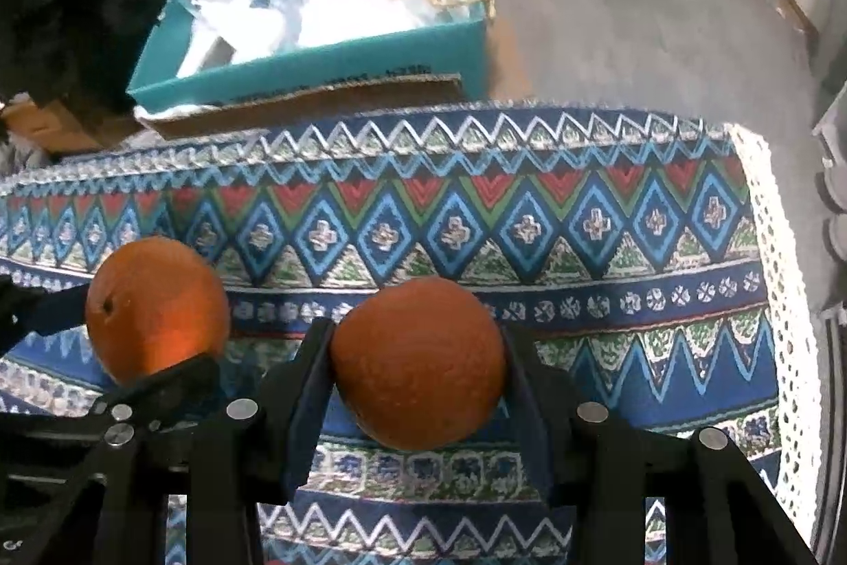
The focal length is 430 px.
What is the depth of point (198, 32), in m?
0.413
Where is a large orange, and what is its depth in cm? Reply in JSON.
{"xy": [419, 355], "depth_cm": 9.3}
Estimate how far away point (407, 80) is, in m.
0.351
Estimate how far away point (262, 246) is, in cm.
22.6
